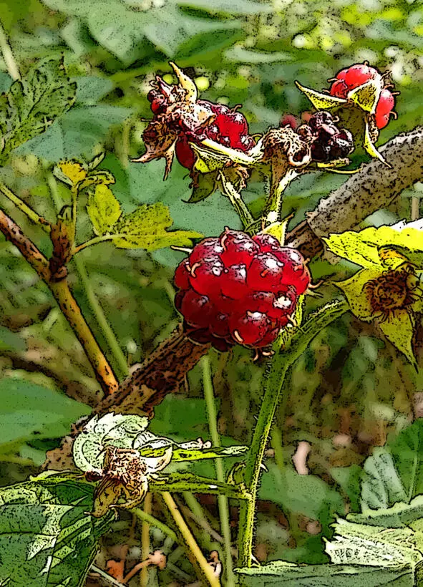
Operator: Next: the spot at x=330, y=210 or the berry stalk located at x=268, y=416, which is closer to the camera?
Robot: berry stalk located at x=268, y=416
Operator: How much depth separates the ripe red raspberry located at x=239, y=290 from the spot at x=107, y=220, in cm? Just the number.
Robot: 4.2
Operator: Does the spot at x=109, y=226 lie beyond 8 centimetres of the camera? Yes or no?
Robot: Yes.
